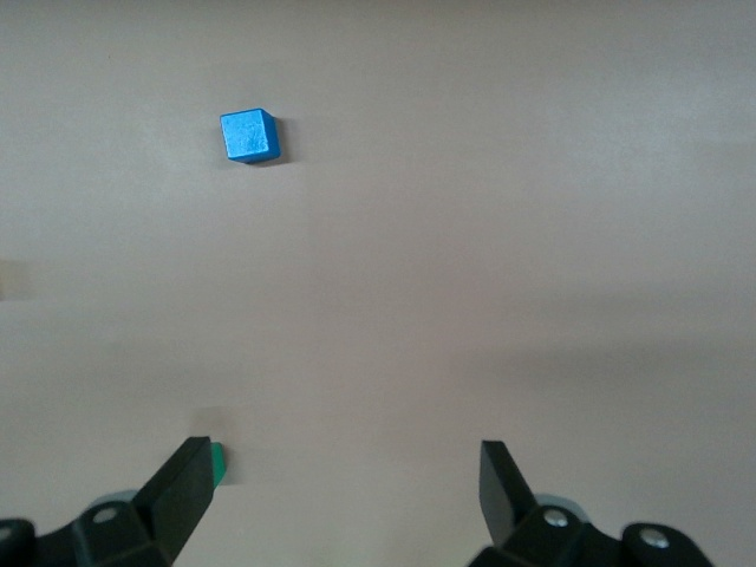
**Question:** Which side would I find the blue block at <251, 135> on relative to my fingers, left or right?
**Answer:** Pretty sure it's left.

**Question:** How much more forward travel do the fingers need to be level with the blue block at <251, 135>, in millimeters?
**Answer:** Still 366 mm.

